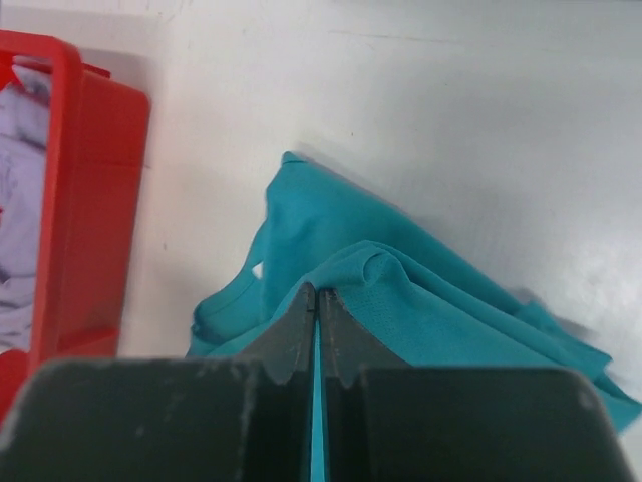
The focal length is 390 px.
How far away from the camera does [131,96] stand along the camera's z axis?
0.293 meters

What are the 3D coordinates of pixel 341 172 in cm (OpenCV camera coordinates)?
(1.2, -4.6, 24.1)

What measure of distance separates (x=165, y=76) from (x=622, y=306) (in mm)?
333

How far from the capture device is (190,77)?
0.290 metres

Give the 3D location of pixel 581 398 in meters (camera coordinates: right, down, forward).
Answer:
(0.021, 0.012, 0.030)

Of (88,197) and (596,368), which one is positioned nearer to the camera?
(596,368)

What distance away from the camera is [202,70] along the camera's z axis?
0.284 metres

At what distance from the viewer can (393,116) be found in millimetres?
223

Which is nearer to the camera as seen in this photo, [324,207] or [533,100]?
[533,100]

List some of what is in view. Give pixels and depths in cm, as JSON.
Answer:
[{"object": "red tray", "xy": [90, 201], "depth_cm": 28.4}]

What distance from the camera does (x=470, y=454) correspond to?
0.028 metres

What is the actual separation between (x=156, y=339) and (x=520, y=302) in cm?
28.1

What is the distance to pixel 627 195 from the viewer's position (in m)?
0.177

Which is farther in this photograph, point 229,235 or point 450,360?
point 229,235

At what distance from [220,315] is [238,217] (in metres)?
0.073

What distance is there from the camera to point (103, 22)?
327 mm

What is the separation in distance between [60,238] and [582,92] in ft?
1.068

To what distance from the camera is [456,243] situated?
21.3 cm
